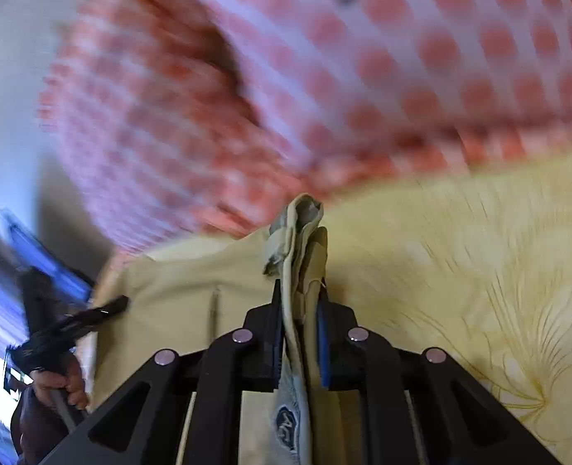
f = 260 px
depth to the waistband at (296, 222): 124 mm
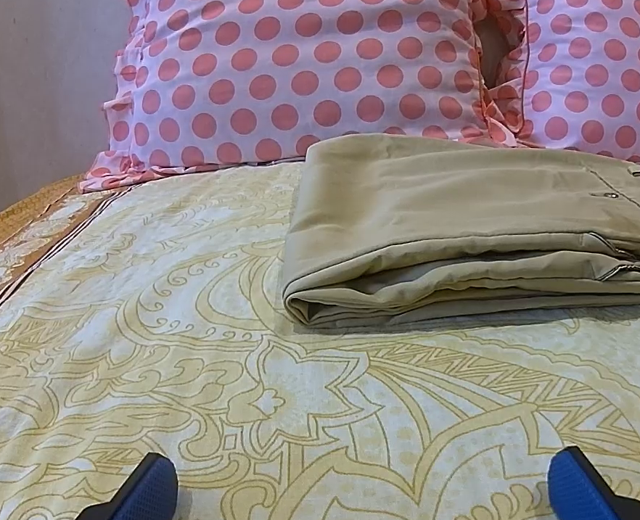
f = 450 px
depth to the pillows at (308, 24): 445 mm
